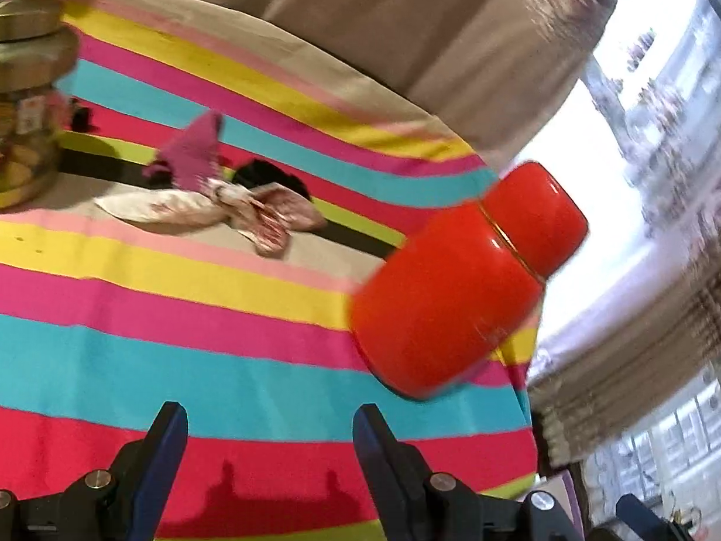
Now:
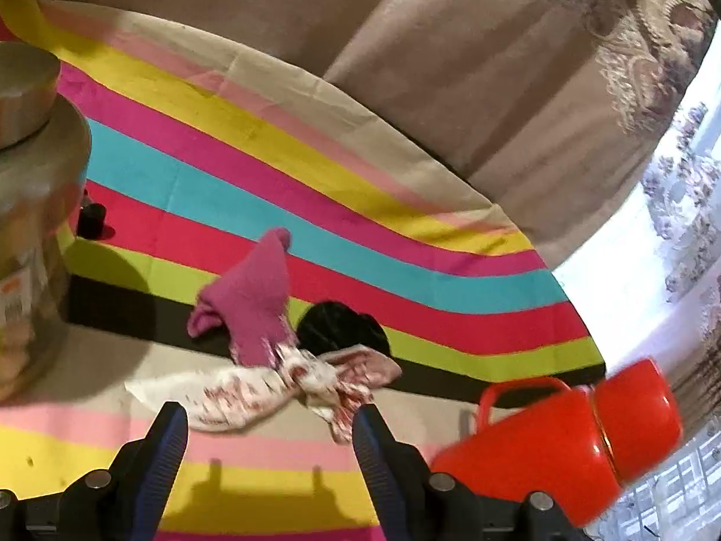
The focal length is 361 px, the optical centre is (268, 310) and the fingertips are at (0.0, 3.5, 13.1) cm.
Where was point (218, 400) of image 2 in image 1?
[160, 212]
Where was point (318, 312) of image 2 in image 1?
[246, 168]
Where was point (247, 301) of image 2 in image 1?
[186, 150]
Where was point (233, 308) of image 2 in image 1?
[175, 155]
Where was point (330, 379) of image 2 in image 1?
[244, 192]
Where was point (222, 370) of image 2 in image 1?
[163, 192]
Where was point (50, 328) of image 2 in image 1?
[48, 164]
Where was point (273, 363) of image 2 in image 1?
[204, 191]
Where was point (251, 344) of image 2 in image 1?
[187, 177]
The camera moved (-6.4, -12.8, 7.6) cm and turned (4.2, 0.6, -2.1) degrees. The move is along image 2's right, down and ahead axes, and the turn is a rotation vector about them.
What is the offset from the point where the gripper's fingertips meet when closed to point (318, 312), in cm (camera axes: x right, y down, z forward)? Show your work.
In image 1: (246, 168)
Lens distortion: too large to triangulate
Estimated depth: about 29.8 cm
Right of the camera = (x - centre x) * depth / focal length = (318 - 268) * 29.8 / 361 = 4.1 cm
Down from the camera = (y - centre y) * depth / focal length = (312 - 310) * 29.8 / 361 = 0.2 cm
Offset = (right, down, depth) - fingertips = (4.1, 0.2, 29.8) - (0.0, 3.5, 13.1) = (4.1, -3.3, 16.7) cm
Between the fingers? no
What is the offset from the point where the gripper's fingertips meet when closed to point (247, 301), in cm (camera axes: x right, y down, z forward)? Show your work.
In image 1: (186, 150)
Lens distortion: too large to triangulate
Estimated depth: about 25.4 cm
Right of the camera = (x - centre x) * depth / focal length = (247 - 268) * 25.4 / 361 = -1.5 cm
Down from the camera = (y - centre y) * depth / focal length = (301 - 310) * 25.4 / 361 = -0.6 cm
Offset = (right, down, depth) - fingertips = (-1.5, -0.6, 25.4) - (0.0, 3.5, 13.1) = (-1.5, -4.1, 12.3) cm
Between the fingers? no
